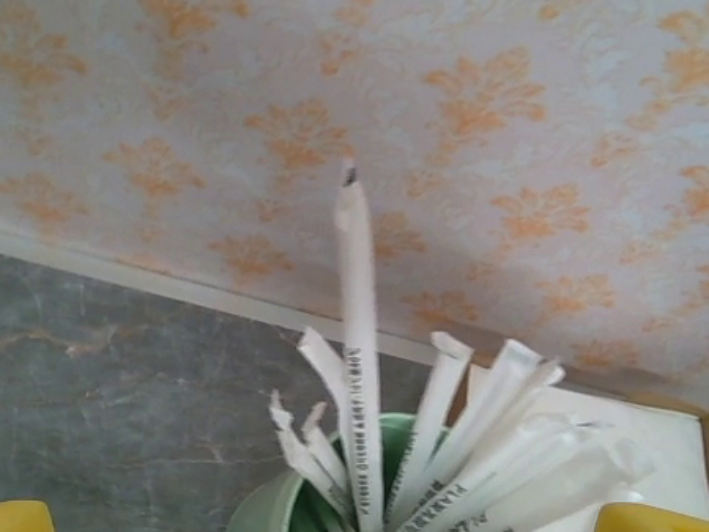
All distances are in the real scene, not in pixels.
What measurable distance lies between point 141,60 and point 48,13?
44 mm

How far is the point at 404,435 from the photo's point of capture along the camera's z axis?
0.925 ft

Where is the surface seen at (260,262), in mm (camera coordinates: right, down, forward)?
(-66, -2, 431)

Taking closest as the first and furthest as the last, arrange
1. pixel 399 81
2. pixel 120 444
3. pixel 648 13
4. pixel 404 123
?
1. pixel 648 13
2. pixel 399 81
3. pixel 404 123
4. pixel 120 444

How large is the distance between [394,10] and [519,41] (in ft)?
0.178

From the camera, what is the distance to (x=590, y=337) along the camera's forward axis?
47.5cm

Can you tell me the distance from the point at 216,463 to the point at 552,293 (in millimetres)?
251

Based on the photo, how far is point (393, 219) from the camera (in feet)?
1.243

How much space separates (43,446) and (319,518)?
0.184 m

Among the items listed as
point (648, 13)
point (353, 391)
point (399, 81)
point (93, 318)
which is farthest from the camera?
point (93, 318)

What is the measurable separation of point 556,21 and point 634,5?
1.11 inches

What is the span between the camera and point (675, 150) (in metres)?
0.313

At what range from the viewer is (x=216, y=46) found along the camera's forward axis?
0.933 ft

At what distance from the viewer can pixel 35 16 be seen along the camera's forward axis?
10.95 inches

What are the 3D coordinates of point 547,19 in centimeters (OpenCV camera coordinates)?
(7.7, -9.9, 26.1)

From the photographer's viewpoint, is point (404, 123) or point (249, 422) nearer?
point (404, 123)

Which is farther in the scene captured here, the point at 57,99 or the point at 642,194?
the point at 642,194

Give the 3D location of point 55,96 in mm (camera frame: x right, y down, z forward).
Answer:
(-156, -88, 317)

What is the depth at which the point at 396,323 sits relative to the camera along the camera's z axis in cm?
48.1

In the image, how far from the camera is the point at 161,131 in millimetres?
333

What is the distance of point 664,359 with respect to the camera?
492 millimetres

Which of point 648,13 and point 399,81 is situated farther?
point 399,81

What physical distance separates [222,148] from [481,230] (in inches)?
6.28
